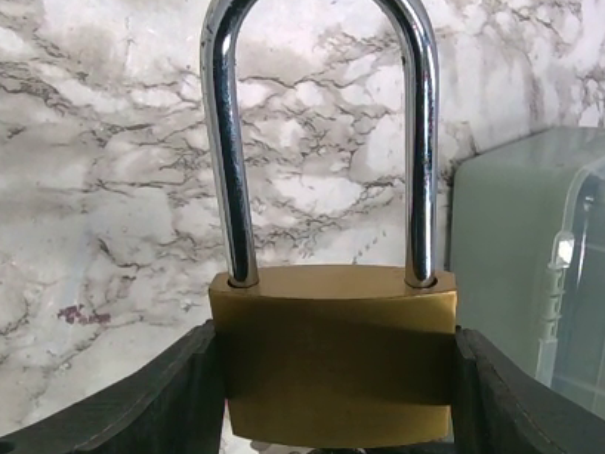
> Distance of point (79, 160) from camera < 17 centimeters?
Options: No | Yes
No
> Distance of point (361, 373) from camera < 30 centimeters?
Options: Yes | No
Yes
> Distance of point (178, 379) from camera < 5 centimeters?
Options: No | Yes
No
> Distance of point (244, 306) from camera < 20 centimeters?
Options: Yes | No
Yes
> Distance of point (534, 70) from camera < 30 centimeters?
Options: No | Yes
No
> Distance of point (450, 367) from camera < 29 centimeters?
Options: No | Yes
Yes
